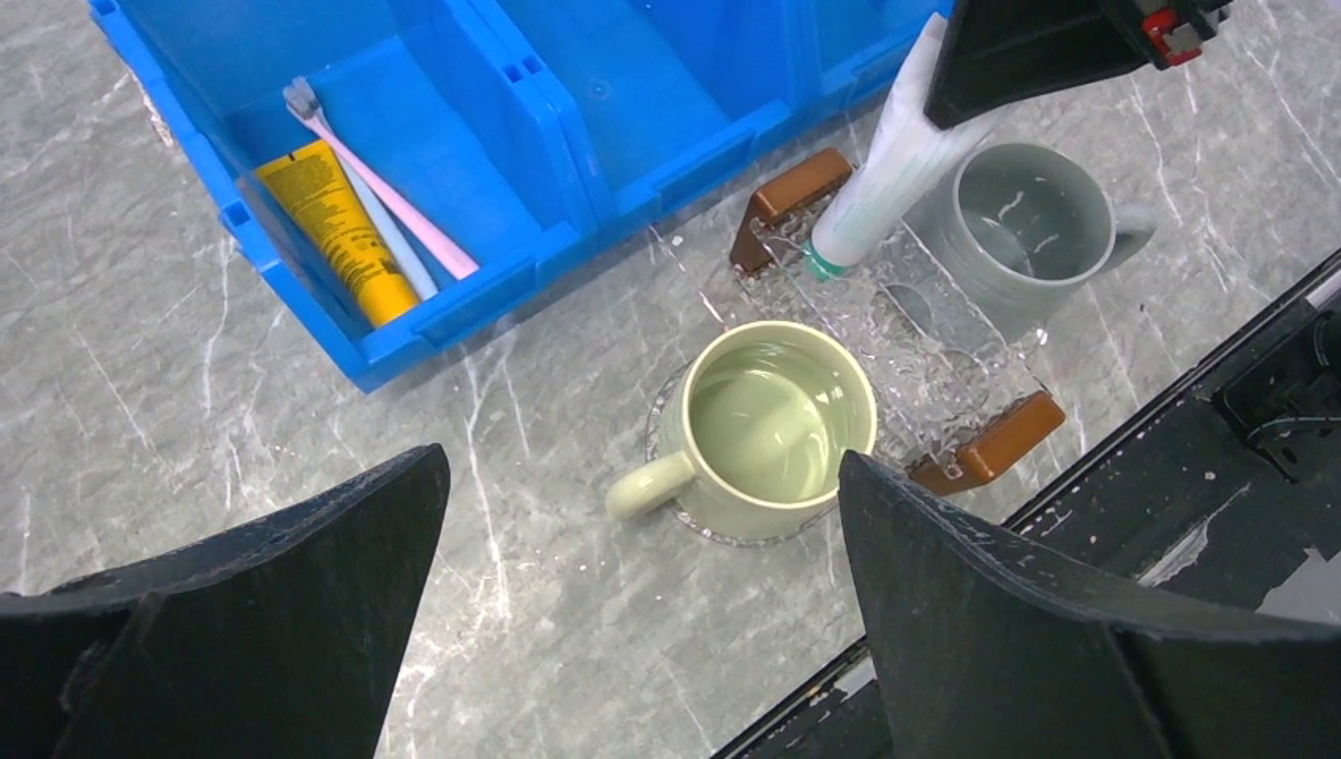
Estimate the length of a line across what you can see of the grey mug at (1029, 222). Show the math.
True span ≈ 9.9 cm
Edge pixels: (956, 284), (1089, 174)
Apparent span = √((1089 − 956)² + (284 − 174)²) = 173 px
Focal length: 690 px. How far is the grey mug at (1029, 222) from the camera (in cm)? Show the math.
Distance from the camera = focal length × true span ÷ apparent span = 690 × 9.9 ÷ 173 = 39.5 cm
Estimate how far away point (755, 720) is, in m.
0.36
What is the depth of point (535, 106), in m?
0.33
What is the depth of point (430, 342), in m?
0.36
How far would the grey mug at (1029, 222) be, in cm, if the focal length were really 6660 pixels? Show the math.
Distance from the camera = focal length × true span ÷ apparent span = 6660 × 9.9 ÷ 173 = 381.1 cm
